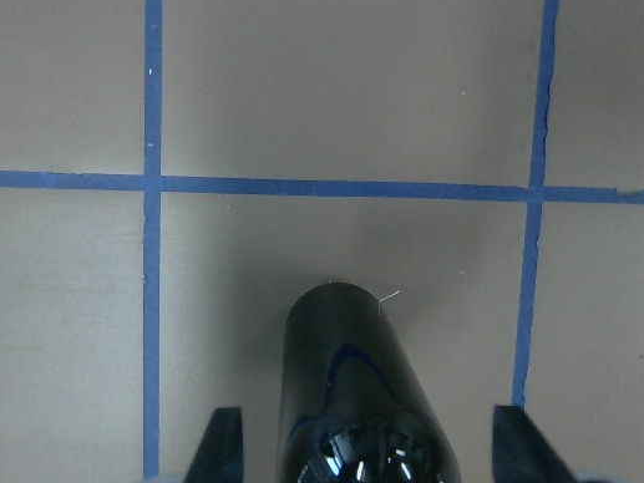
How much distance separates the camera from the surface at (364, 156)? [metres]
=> 0.356 metres
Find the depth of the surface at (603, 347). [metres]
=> 0.387 metres
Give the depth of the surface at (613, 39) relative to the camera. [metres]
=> 0.356 metres
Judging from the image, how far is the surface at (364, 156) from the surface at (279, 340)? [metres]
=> 0.129 metres
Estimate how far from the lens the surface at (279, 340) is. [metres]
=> 0.370 metres
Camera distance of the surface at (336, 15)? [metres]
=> 0.342 metres
